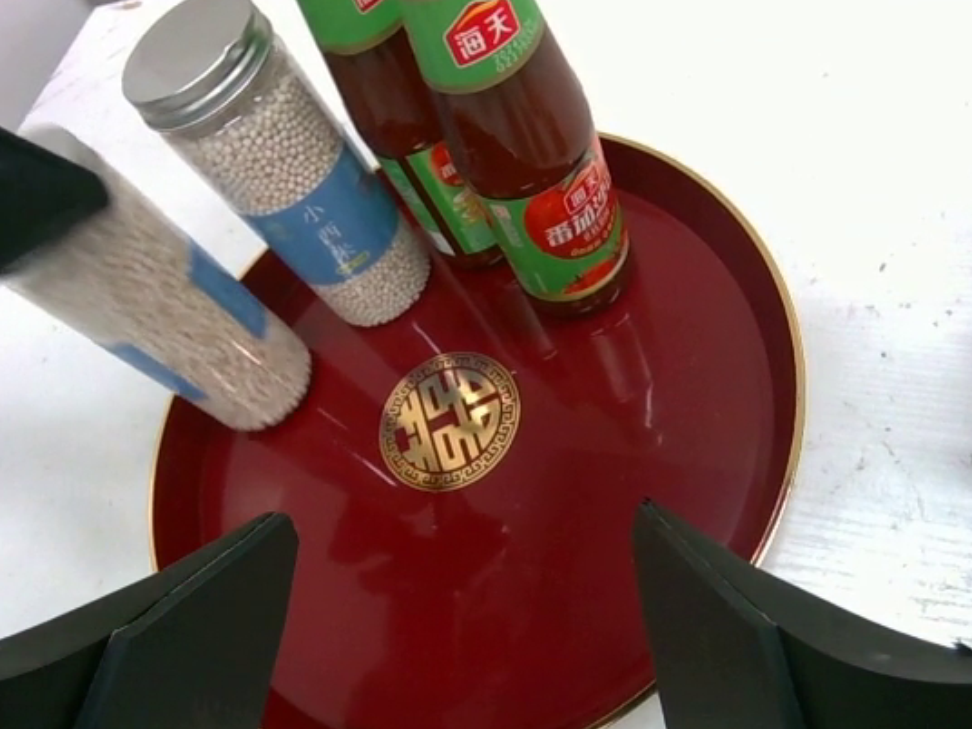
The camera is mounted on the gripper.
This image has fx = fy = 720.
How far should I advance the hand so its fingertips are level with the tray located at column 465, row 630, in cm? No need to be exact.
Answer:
4
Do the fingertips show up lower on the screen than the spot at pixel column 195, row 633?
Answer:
no
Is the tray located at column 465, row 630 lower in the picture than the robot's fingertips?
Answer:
yes
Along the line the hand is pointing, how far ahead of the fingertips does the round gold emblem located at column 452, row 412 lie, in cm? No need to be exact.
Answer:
14
